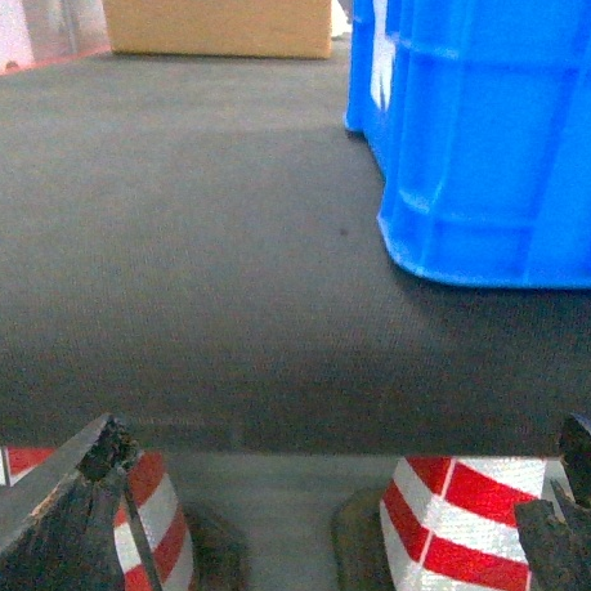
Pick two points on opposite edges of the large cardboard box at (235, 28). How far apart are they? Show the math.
Physical span ≈ 45.4 cm
Opposite edges: (108, 28), (330, 28)
Span in pixels = 330 - 108 = 222 px
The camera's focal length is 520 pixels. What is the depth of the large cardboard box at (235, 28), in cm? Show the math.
Depth = focal length × physical span / span in pixels = 520 × 45.4 / 222 = 106.3 cm
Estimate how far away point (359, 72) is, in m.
0.390
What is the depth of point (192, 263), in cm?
25.6
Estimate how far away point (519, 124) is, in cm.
18.6
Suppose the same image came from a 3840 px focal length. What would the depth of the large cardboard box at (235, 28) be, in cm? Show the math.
Depth = focal length × physical span / span in pixels = 3840 × 45.4 / 222 = 785.3 cm
